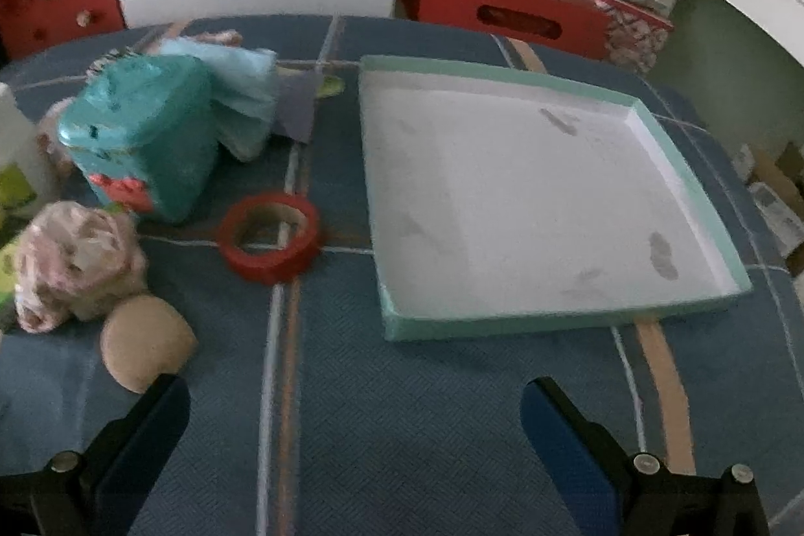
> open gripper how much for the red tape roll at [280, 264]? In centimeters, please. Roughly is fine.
6 centimeters.
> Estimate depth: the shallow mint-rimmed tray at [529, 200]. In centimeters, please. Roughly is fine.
25 centimeters.
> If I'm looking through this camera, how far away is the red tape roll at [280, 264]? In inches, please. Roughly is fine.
8 inches.
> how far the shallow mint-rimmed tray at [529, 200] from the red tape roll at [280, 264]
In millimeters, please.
171 millimeters.
